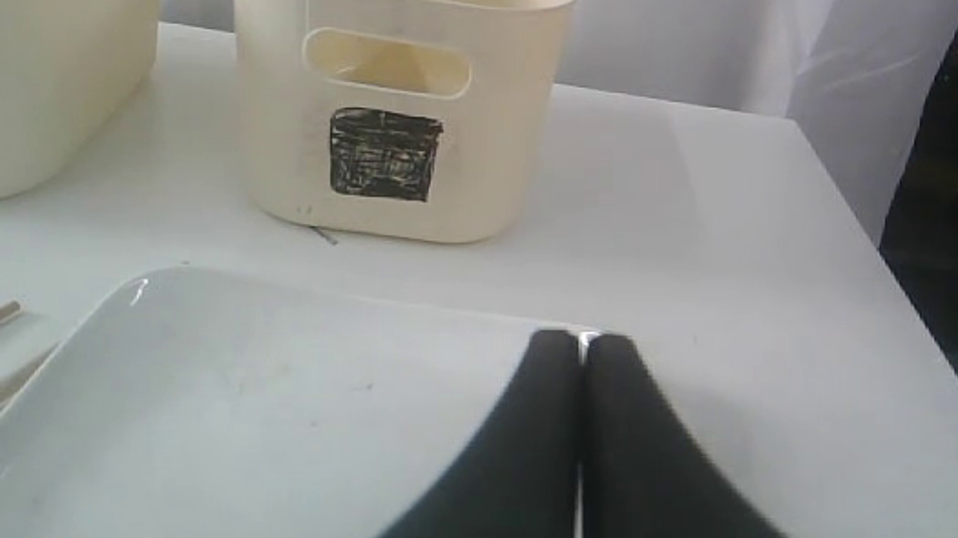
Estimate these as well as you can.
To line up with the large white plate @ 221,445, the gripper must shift left.
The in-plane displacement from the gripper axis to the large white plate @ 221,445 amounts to 0.144m left and 0.170m down.
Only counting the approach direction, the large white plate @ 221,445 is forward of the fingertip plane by 0.205m.
